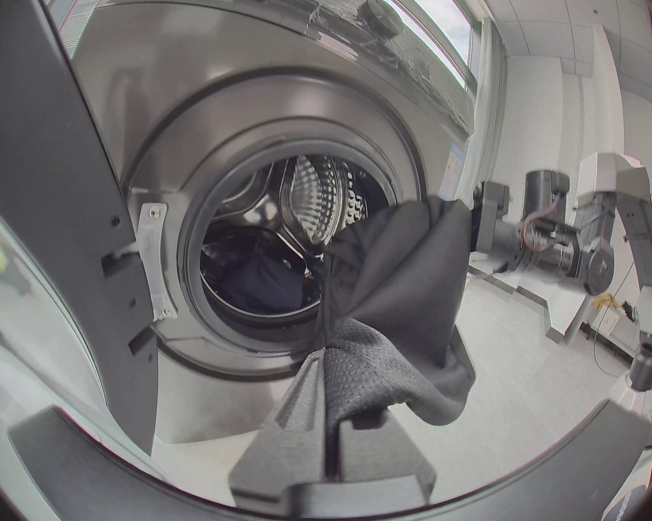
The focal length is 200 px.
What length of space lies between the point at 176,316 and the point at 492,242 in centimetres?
34.7

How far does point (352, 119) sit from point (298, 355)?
1.198ft

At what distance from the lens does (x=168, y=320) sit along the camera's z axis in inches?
7.78

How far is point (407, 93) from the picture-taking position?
203 millimetres

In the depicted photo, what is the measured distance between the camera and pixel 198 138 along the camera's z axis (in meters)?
0.139

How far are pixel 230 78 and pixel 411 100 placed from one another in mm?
229

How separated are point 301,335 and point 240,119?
0.323 meters

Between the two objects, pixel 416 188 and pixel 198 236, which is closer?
pixel 198 236

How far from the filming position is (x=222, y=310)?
0.917ft

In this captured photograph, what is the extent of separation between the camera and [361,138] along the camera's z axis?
0.719 ft

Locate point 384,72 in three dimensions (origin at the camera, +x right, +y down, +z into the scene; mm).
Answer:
(69, -222, 175)

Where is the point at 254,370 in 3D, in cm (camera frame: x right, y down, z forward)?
(-11.5, 18.0, 29.5)

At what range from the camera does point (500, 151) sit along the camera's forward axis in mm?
1583

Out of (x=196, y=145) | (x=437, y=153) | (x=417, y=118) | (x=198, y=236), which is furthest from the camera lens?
(x=437, y=153)

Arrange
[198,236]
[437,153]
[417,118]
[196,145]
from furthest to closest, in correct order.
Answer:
[437,153]
[417,118]
[198,236]
[196,145]

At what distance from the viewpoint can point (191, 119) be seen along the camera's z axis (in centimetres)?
12.8

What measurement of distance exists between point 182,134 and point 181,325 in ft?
0.685

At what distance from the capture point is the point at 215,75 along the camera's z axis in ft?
0.370

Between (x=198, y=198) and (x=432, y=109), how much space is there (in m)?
0.335

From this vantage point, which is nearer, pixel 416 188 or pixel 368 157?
pixel 368 157

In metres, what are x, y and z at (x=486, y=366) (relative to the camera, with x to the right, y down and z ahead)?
(0.732, 0.499, 0.716)

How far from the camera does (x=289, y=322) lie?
37.0cm
